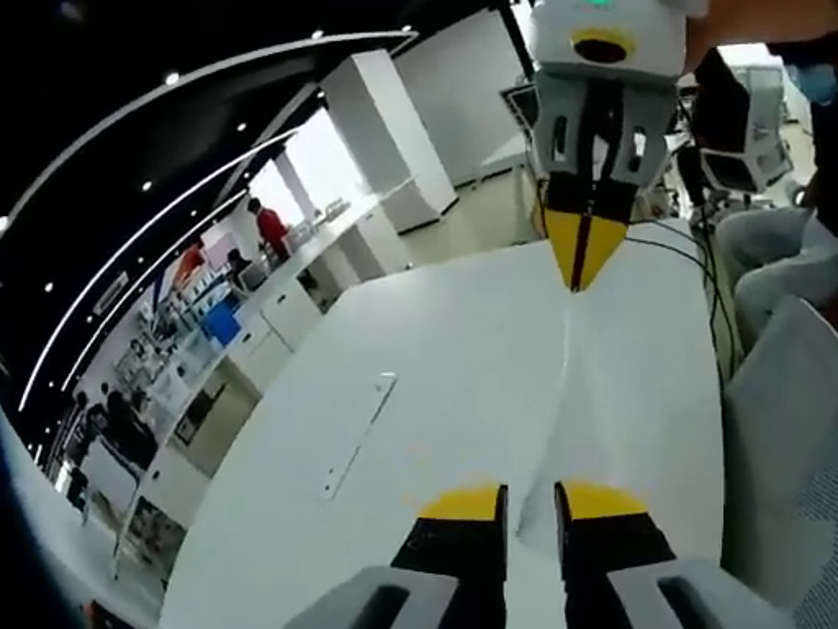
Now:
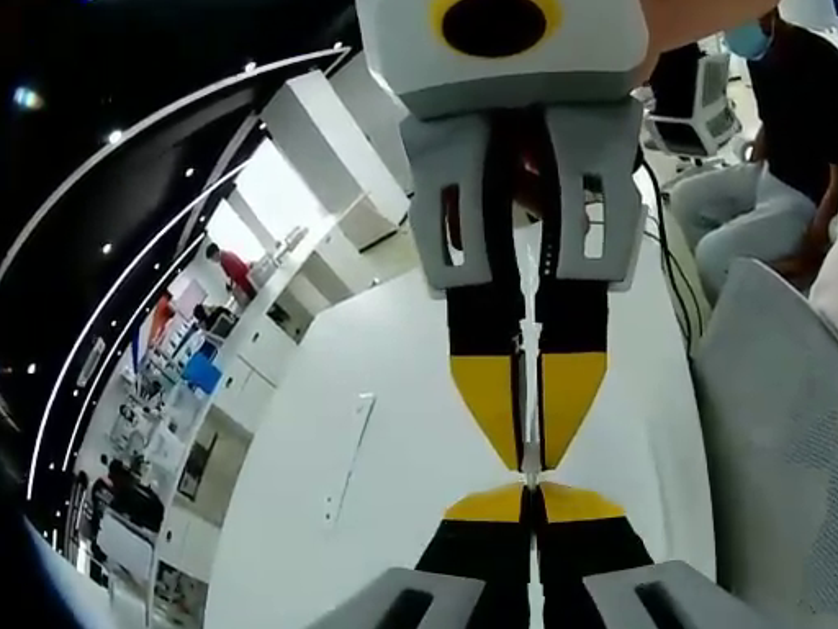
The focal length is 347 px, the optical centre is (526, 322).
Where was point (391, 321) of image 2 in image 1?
[424, 306]
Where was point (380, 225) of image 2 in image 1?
[423, 211]
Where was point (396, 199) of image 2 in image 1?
[442, 189]
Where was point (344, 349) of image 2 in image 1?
[371, 326]
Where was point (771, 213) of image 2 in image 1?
[814, 261]
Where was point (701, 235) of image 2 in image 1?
[742, 273]
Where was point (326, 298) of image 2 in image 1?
[357, 274]
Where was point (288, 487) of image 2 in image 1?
[290, 451]
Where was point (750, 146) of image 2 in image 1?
[801, 191]
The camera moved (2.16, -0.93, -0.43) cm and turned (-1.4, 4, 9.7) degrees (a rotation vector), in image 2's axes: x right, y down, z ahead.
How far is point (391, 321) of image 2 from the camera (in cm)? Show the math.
Same point in image 1: (424, 306)
Lens distortion: small
With the camera's turn undone = (424, 306) rotated by (1.4, -4, -9.7) degrees = (395, 317)
Parallax in x = 395 - 391 = 4 px, too small to triangulate
Estimated depth ≈ 83.0 cm
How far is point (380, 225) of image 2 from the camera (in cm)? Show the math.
Same point in image 1: (423, 211)
Lens distortion: too large to triangulate
Estimated depth ≈ 387.6 cm
